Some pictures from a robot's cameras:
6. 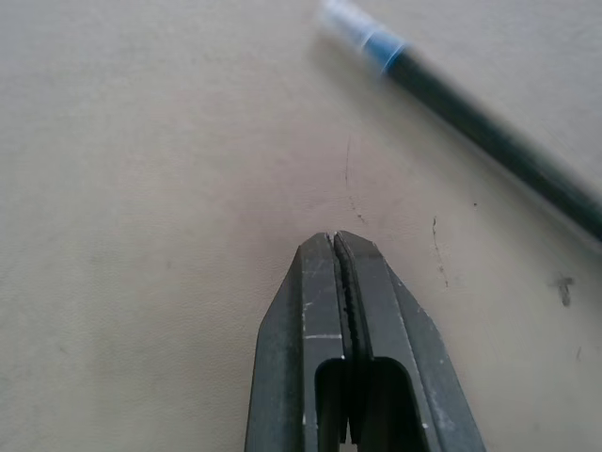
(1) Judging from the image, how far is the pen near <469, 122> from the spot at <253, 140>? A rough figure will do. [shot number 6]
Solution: About 62 mm
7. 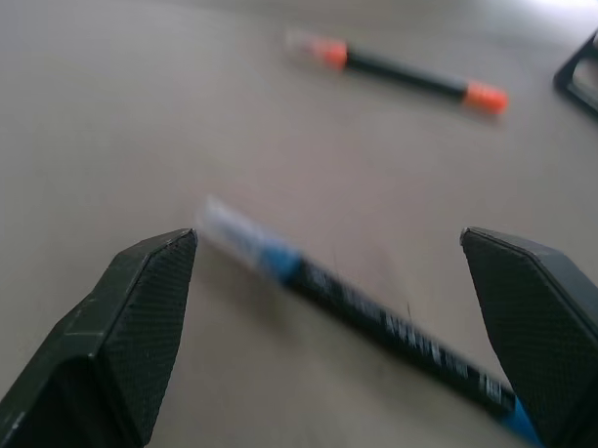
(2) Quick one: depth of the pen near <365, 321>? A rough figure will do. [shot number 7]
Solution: About 118 mm
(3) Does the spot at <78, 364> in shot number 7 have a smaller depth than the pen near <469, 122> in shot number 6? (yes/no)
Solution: Yes
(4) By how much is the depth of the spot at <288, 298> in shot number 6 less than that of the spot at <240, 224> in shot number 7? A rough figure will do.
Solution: 51 mm
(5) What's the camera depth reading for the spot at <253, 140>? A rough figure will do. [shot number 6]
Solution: About 109 mm
